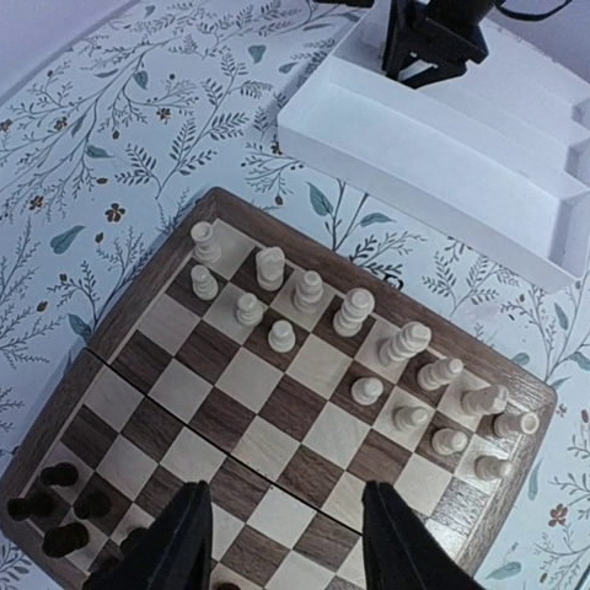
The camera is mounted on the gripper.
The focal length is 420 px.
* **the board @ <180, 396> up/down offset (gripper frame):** down: 2.9 inches
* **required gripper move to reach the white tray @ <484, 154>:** right: 7.0 inches; up: 2.1 inches; forward: 11.6 inches
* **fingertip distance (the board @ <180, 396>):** 6.2 inches
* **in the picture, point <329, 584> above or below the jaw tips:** below
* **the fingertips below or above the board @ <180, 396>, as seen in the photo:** below
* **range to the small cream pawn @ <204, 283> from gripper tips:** 6.5 inches
